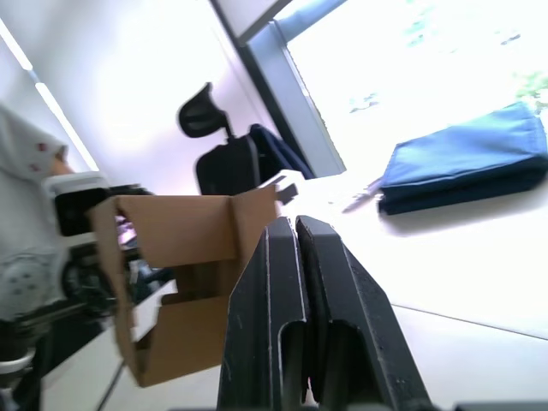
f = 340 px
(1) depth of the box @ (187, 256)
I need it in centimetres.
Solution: 17.9 centimetres.
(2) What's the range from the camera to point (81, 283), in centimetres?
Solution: 26.9 centimetres.
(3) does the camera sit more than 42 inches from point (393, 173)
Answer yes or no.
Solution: No.
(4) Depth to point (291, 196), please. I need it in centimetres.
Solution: 84.7 centimetres.
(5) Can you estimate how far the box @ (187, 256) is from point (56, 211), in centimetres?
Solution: 14.1 centimetres.
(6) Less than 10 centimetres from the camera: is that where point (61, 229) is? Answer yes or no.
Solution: No.
